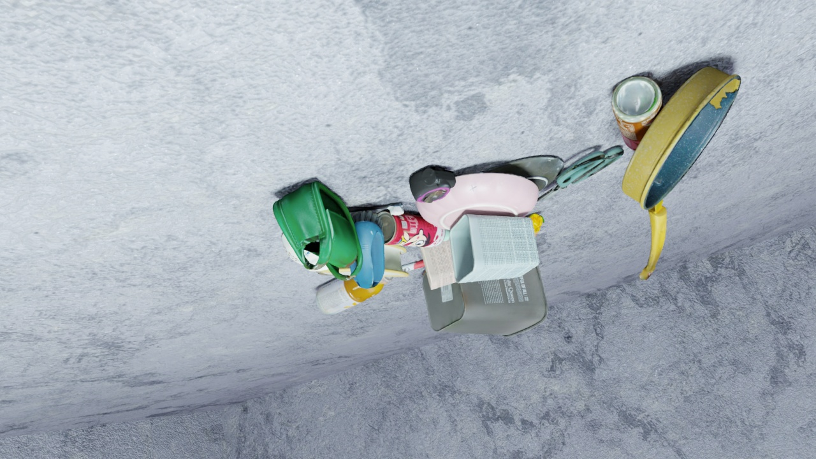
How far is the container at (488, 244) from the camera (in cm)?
90.2
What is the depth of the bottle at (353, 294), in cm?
122.2
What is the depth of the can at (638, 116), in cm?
76.4
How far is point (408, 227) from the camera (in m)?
0.943
